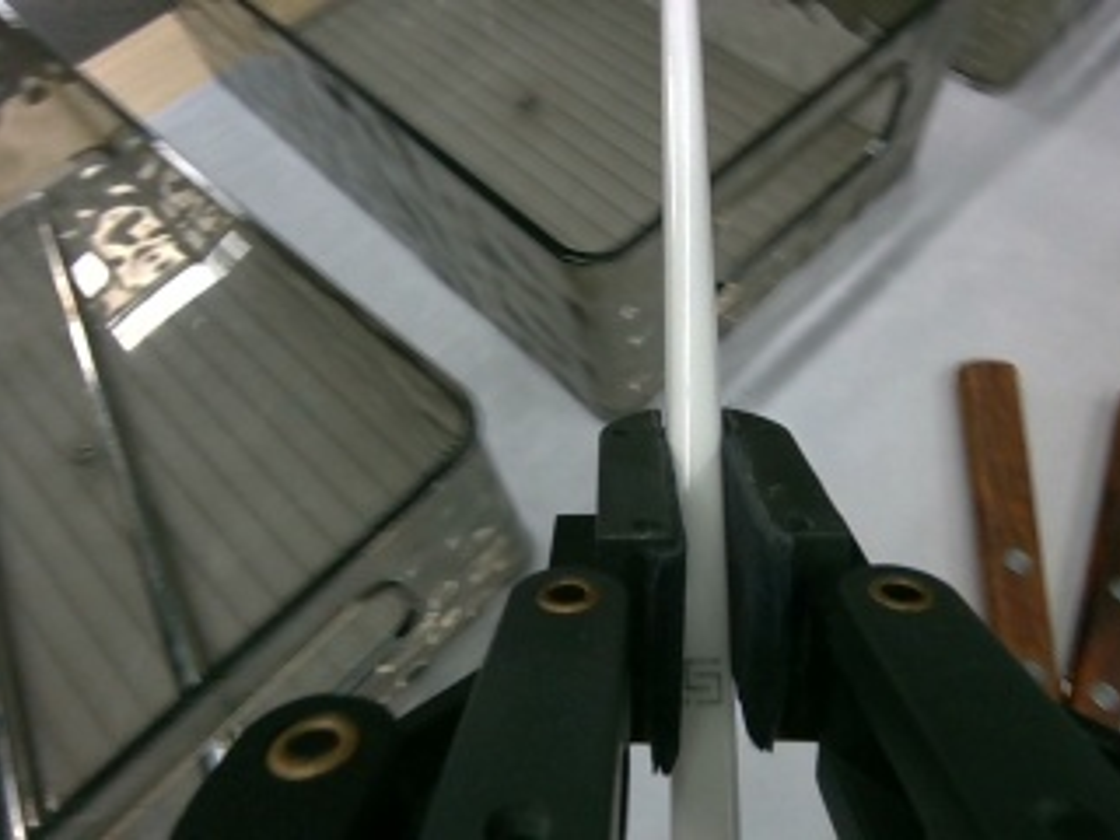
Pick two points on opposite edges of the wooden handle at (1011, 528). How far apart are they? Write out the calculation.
Real span ≈ 1.4 cm
Opposite edges: (979, 533), (1034, 526)
Span in the image = sqrt((1034 - 979)^2 + (533 - 526)^2) = 55 px
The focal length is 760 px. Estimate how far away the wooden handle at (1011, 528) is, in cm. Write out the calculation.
Depth = focal length * real span / span in the image = 760 * 1.4 / 55 = 19.3 cm
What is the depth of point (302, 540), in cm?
21.5
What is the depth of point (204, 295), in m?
0.26
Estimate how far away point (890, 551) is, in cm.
20.4
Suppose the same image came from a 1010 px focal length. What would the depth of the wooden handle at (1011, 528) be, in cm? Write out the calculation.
Depth = focal length * real span / span in the image = 1010 * 1.4 / 55 = 25.7 cm
